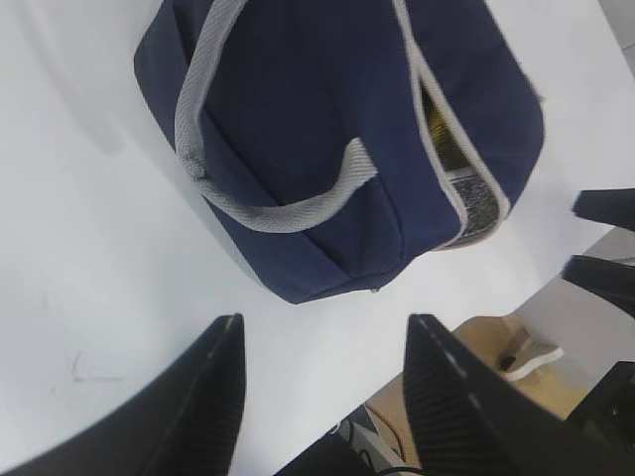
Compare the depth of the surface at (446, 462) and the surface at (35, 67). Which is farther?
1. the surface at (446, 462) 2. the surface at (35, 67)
2.
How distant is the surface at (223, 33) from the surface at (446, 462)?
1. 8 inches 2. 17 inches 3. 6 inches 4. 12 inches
1.
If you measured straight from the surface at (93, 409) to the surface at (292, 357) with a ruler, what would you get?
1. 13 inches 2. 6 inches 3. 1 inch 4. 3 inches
2.
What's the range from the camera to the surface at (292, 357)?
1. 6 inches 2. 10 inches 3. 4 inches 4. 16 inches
4.
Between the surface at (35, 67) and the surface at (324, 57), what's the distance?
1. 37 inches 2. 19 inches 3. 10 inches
3.
